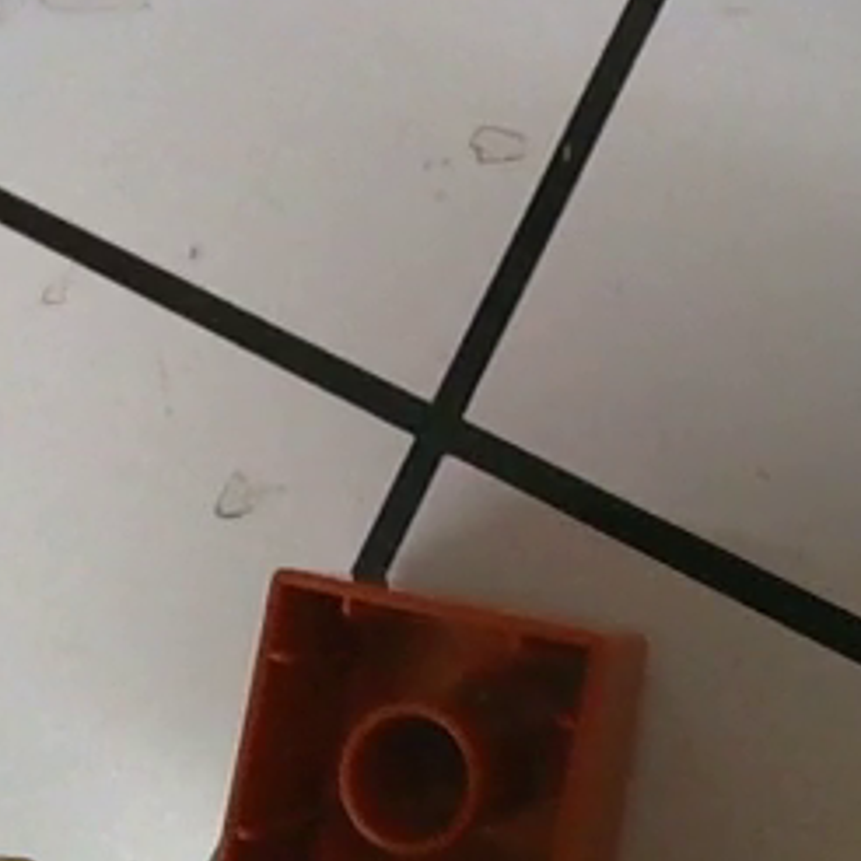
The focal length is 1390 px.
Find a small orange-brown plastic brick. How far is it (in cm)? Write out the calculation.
Location: (432, 768)
Endpoints: (241, 756), (619, 829)
Size in pixels = √((619 - 241)² + (829 - 756)²) = 385 px
Real size ≈ 3.5 cm
Depth = focal length × real size / size in pixels = 1390 × 3.5 / 385 = 12.6 cm
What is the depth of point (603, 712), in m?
0.120
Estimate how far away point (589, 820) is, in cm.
12.1
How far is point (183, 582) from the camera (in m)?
0.155
